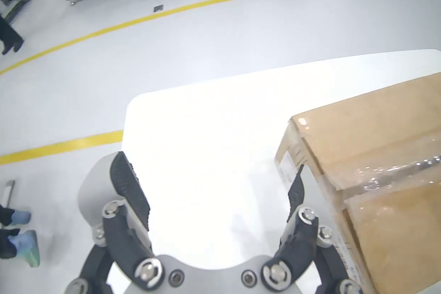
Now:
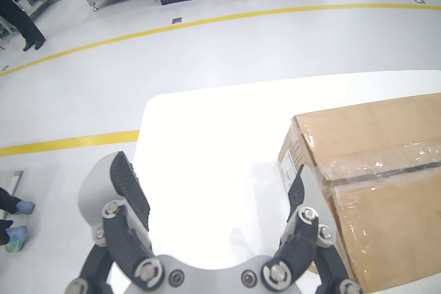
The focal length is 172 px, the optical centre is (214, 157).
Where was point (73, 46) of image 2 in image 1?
[53, 45]
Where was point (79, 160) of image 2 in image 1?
[70, 165]
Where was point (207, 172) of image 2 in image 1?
[200, 175]
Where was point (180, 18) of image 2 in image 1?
[161, 6]
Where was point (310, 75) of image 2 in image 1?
[301, 58]
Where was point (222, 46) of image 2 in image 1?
[209, 33]
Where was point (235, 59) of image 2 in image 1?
[223, 46]
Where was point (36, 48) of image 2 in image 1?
[15, 50]
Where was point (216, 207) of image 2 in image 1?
[212, 211]
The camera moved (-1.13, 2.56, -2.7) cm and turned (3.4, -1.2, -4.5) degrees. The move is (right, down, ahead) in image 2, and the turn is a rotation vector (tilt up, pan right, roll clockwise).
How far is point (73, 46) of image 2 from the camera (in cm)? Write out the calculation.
In image 1: (53, 45)
Lens distortion: too large to triangulate
Estimated depth ≈ 204.8 cm
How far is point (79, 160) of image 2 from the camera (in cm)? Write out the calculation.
In image 1: (70, 165)
Lens distortion: too large to triangulate
Estimated depth ≈ 128.5 cm
